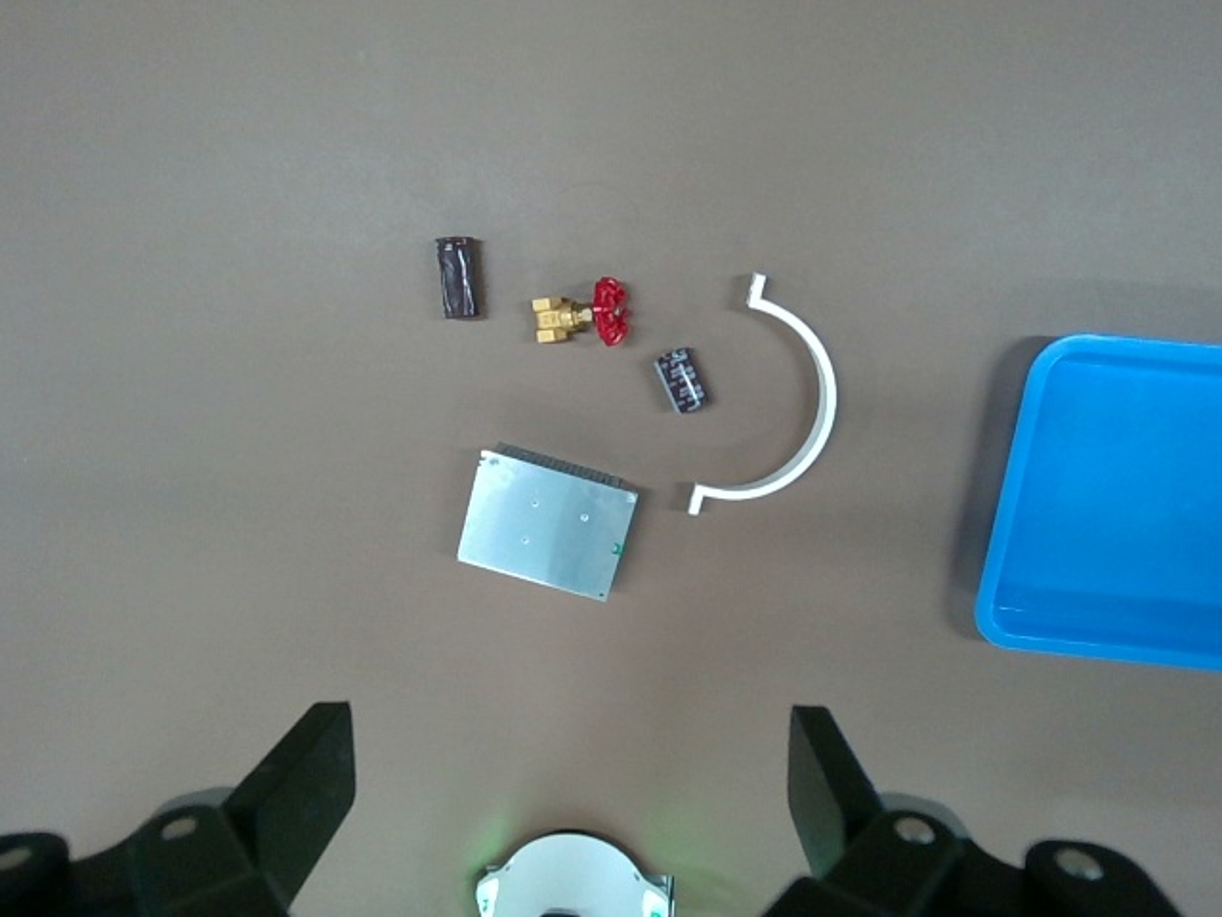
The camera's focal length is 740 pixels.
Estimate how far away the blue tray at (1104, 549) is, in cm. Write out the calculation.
Actual size ≈ 26.3 cm
Edge pixels: (1097, 655), (1124, 339)
Size in the image = √((1124 - 1097)² + (655 - 339)²) = 317 px
Distance = focal length · actual size / size in the image = 740 · 26.3 / 317 = 61.4 cm
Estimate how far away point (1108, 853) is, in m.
0.097
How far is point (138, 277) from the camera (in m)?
0.608
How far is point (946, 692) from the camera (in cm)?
66.6
